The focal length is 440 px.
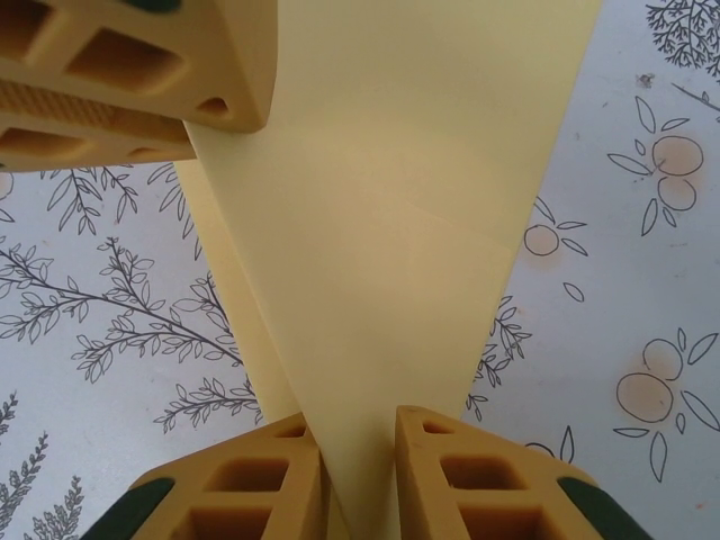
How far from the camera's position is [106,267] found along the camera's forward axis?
11.1 centimetres

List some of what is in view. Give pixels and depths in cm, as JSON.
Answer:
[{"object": "paper", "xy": [394, 225], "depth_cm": 10.1}]

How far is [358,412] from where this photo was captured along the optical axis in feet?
0.299

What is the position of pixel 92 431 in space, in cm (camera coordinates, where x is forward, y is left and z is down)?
(10.4, 6.4, 3.9)

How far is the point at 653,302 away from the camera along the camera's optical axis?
0.348 feet

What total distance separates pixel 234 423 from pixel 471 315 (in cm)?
6.1

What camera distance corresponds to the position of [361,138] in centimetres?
10.3

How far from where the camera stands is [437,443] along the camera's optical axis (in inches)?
2.94

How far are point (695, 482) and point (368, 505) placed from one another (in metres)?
0.075

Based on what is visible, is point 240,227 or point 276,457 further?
point 240,227

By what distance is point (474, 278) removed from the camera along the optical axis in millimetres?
104

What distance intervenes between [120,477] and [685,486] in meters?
0.129

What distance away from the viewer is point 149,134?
0.213 ft

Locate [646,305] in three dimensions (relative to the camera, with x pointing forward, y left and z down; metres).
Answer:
(0.106, -0.069, 0.009)

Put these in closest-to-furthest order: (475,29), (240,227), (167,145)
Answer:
1. (167,145)
2. (240,227)
3. (475,29)

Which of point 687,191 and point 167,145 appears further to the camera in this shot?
point 687,191

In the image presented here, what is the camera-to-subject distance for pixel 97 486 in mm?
102

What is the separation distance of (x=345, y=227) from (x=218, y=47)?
0.055 m
